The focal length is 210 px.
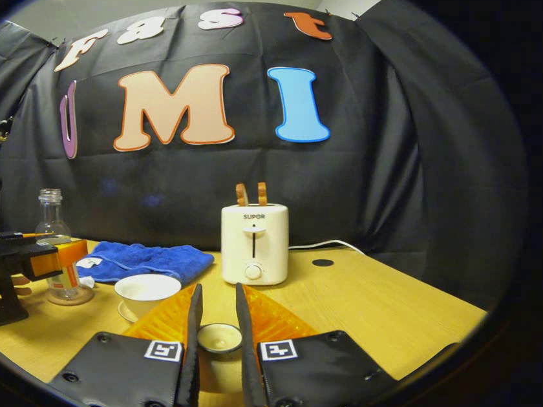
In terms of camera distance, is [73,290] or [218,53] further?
[218,53]

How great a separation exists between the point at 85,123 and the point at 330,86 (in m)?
0.873

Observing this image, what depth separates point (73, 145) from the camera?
0.409 metres

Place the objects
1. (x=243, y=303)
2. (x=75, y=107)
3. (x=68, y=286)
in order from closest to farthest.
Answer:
(x=243, y=303), (x=68, y=286), (x=75, y=107)

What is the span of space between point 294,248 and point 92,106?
2.940 feet

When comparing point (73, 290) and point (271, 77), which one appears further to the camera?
point (271, 77)

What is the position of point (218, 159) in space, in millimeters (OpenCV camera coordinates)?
(-147, -142, 558)

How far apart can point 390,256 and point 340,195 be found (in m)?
0.332

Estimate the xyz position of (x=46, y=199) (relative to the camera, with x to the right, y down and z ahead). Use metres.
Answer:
(-0.319, -0.003, 0.162)

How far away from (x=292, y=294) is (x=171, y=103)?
647 millimetres

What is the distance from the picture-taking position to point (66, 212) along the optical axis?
489 millimetres

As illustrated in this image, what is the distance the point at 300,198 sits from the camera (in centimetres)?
60.1

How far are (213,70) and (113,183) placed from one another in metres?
0.535

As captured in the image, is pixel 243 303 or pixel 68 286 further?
pixel 68 286

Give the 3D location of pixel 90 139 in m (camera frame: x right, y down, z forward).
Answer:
(-0.591, -0.252, 0.458)

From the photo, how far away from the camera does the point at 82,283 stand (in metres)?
0.241

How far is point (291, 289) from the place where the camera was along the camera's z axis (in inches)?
14.41

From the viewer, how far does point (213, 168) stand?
0.560m

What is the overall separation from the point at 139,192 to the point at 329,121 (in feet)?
2.118

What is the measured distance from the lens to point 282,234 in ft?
1.200

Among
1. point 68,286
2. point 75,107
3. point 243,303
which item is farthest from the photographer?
point 75,107

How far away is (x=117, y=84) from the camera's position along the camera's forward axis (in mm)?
445

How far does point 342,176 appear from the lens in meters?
0.600
